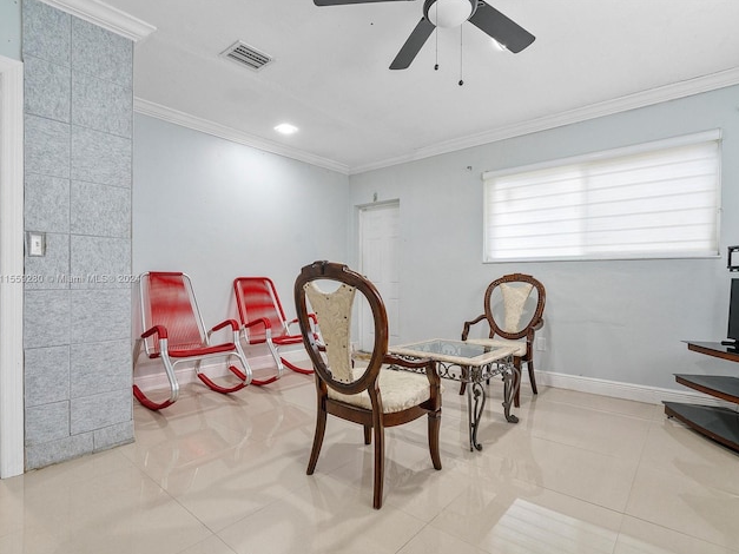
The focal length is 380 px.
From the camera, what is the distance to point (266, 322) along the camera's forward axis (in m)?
3.53

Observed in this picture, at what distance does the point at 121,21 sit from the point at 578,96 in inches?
132

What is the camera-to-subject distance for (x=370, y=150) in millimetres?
4659

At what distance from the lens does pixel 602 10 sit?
2203mm

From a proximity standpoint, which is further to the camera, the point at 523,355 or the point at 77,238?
the point at 523,355

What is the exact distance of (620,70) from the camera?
9.26ft

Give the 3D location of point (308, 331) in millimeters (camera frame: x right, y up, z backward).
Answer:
(-311, -279, -1921)

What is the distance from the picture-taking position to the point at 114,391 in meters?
2.26

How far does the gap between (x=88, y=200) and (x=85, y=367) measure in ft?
3.11

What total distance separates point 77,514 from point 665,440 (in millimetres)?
3216

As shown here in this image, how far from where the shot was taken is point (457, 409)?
2.98 metres

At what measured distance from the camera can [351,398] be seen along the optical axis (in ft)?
5.99

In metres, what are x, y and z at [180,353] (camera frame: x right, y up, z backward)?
(-1.46, -0.59, -2.93)

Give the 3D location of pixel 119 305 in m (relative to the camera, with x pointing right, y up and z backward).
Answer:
(-1.51, -0.18, -2.29)

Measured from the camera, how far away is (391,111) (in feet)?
11.7

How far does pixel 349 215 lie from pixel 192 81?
8.99 feet

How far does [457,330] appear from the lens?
168 inches

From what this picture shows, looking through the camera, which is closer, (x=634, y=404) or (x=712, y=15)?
(x=712, y=15)

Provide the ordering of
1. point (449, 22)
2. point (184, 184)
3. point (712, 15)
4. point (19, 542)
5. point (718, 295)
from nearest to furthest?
1. point (19, 542)
2. point (449, 22)
3. point (712, 15)
4. point (718, 295)
5. point (184, 184)

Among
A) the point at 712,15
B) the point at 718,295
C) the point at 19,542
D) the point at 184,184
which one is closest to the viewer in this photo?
the point at 19,542

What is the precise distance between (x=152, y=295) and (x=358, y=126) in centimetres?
255

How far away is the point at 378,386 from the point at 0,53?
2.51m

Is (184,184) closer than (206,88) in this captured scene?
No
